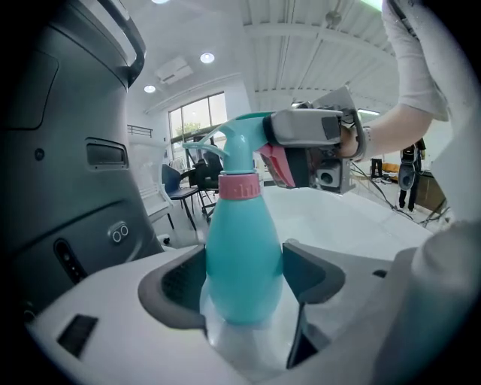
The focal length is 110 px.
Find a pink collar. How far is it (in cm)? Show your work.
Location: (239, 187)
Edge pixels: (219, 186), (259, 186)
Size in pixels = 259 − 219 = 40 px
True size ≈ 3.5 cm
Distance from the camera = focal length × true size / size in pixels = 110 × 3.5 / 40 = 9.6 cm
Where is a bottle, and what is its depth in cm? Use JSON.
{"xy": [240, 234], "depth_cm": 8.6}
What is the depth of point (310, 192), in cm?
52.8
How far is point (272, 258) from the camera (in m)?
0.09
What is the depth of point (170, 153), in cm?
500.3
